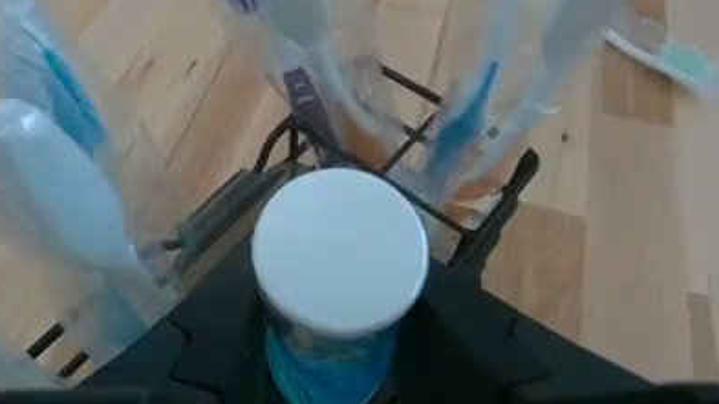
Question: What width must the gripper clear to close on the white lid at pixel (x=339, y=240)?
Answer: Approximately 2.4 cm.

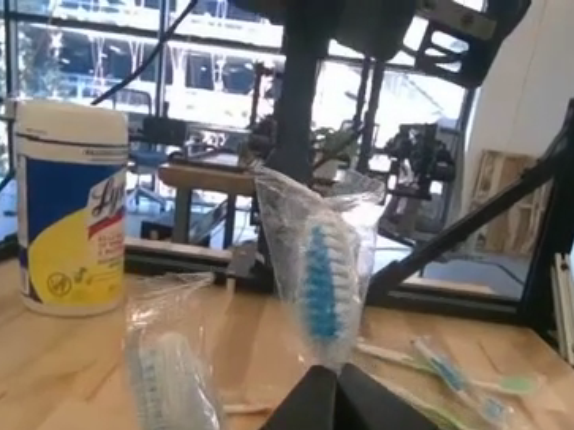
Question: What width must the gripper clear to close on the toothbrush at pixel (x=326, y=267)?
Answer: Approximately 1.3 cm.

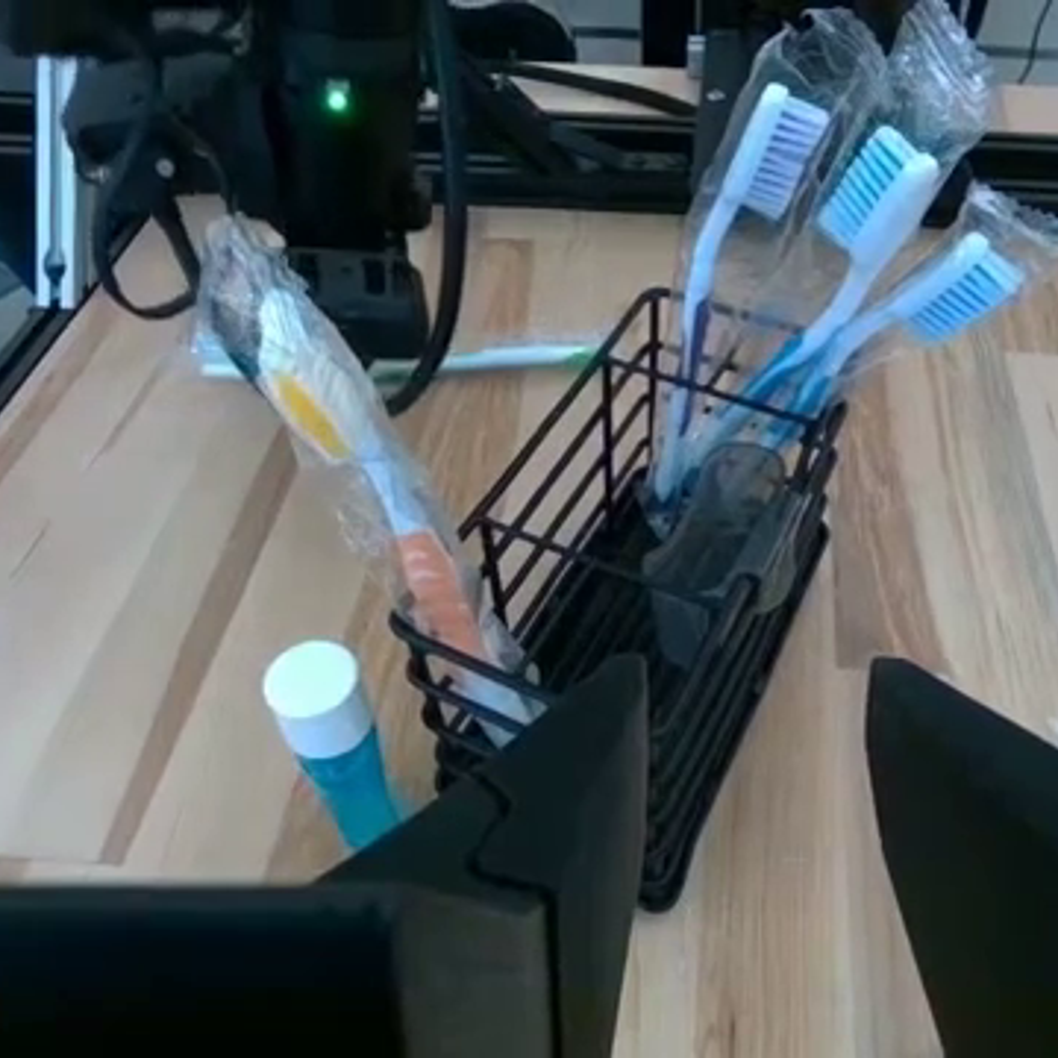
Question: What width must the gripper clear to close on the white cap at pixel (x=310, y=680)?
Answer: Approximately 1.9 cm.

